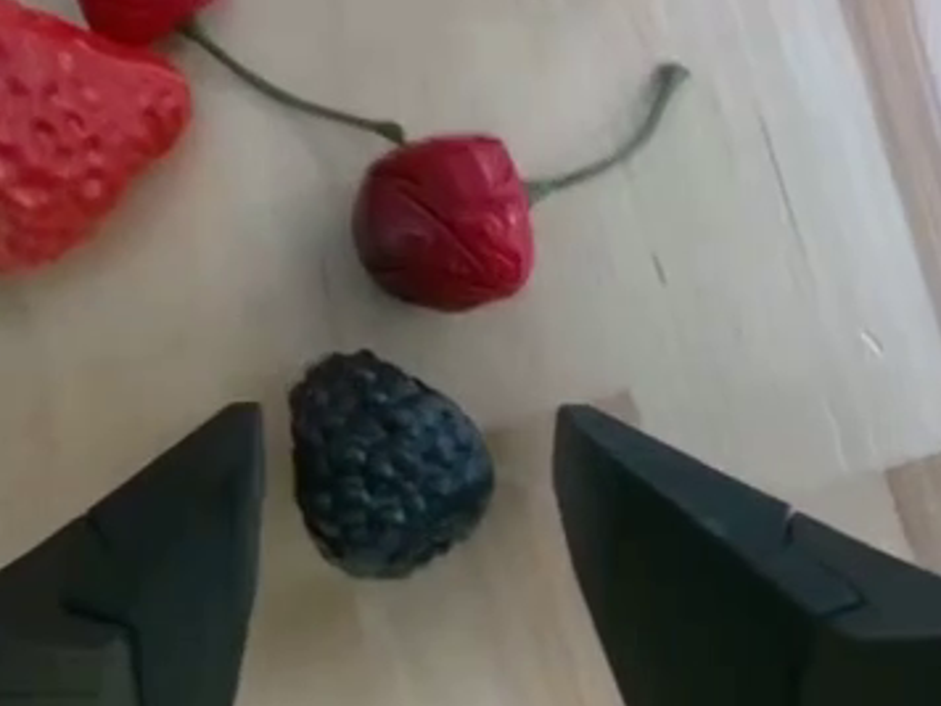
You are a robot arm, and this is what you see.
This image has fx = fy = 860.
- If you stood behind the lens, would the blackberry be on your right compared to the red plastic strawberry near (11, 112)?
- Yes.
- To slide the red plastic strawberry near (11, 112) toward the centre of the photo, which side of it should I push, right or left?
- Left.
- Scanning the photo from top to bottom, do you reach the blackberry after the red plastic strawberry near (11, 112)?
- Yes.
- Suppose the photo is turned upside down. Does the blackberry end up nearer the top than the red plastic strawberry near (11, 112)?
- Yes.
